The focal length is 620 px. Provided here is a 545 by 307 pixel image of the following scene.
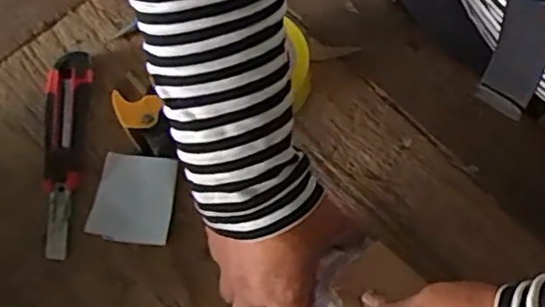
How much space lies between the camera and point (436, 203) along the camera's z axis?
555 mm

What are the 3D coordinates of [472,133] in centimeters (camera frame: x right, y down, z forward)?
(19.0, -1.9, 57.2)

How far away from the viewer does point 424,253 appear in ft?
1.769

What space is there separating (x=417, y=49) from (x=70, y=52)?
0.345 meters

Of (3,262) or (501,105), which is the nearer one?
(501,105)

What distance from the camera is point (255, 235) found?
1.234 ft

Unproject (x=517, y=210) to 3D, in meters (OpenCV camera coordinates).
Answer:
(0.225, 0.052, 0.548)

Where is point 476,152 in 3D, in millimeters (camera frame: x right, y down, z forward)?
(193, -1, 567)

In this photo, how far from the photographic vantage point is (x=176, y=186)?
0.564 meters

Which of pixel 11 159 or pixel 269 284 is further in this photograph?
pixel 11 159

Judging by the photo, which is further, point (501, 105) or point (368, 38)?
point (368, 38)

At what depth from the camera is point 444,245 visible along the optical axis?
541mm

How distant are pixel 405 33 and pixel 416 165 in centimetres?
14.0

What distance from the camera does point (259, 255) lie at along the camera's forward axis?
1.272 ft

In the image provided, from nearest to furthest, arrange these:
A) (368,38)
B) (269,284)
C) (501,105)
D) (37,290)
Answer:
(501,105) → (269,284) → (37,290) → (368,38)

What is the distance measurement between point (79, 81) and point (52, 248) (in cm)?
16.0

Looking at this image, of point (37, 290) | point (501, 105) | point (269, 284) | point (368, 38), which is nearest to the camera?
point (501, 105)

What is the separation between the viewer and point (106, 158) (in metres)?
0.578

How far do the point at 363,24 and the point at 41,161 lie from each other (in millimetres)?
340

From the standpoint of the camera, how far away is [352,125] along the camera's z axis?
0.586 meters

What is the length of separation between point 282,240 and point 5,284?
295 mm

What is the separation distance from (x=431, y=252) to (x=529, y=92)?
25.6cm

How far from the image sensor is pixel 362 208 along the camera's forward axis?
1.827 feet
